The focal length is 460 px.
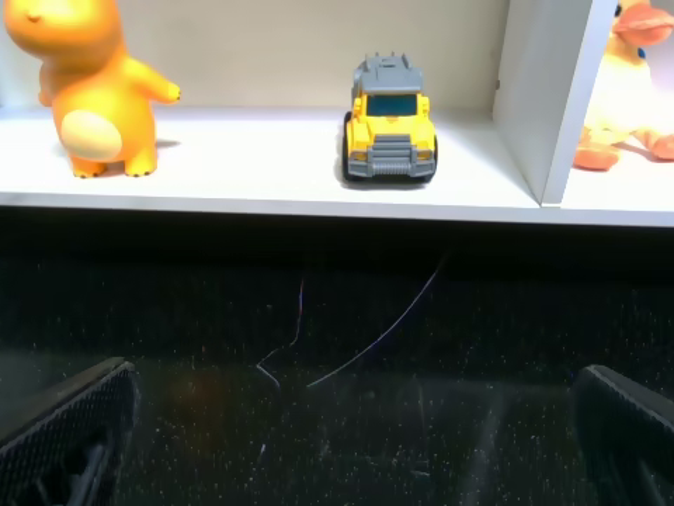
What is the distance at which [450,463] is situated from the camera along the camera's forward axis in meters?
0.247

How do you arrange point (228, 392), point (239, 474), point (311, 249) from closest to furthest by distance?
1. point (239, 474)
2. point (228, 392)
3. point (311, 249)

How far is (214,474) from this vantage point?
0.241m

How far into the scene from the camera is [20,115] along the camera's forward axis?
457mm

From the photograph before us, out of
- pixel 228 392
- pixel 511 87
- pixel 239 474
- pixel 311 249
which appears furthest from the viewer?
pixel 311 249

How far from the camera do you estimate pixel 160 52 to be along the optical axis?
0.444 m

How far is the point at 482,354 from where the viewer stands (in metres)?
0.315

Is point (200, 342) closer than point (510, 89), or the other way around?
point (200, 342)

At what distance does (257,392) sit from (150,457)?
0.230 ft

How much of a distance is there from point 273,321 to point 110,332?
0.121 m

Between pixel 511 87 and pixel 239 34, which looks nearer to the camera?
pixel 511 87

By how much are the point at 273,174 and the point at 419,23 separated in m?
0.212

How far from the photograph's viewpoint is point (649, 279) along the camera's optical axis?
386 mm

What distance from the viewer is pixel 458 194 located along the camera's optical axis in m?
0.302

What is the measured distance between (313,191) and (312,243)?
13.5cm

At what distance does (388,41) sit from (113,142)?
0.262m

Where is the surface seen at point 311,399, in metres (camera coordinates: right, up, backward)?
(-0.016, -0.091, -0.283)

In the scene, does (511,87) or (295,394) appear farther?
(511,87)

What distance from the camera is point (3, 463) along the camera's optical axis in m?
0.063

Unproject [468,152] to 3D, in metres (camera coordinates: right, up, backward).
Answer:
(0.102, 0.078, -0.358)

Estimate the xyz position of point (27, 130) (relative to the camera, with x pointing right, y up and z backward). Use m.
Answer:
(-0.292, 0.116, -0.420)

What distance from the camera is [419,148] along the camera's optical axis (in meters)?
0.286

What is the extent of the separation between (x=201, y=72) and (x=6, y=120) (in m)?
0.202
